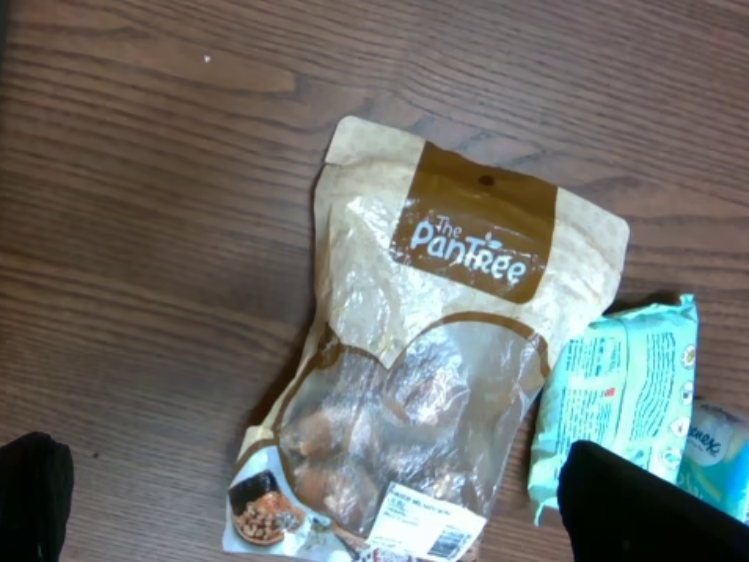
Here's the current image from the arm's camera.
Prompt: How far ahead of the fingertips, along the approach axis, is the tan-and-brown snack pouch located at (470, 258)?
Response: 0.143 m forward.

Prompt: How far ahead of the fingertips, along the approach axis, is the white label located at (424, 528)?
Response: 0.100 m forward.

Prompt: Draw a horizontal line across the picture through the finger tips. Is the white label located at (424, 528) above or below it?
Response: In the picture, the white label located at (424, 528) is below the finger tips.

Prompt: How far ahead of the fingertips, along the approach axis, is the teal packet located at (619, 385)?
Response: 0.135 m forward.

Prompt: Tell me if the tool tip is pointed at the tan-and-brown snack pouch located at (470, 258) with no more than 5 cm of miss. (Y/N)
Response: N.

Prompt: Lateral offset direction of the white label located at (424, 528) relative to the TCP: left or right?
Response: Right, that's it.

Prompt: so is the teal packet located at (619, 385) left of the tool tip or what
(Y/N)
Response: N.

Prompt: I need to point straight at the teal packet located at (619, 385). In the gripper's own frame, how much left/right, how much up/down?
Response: Move the gripper 0.156 m right and 0.085 m down.

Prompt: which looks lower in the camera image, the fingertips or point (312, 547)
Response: Point (312, 547) is lower in the camera image.

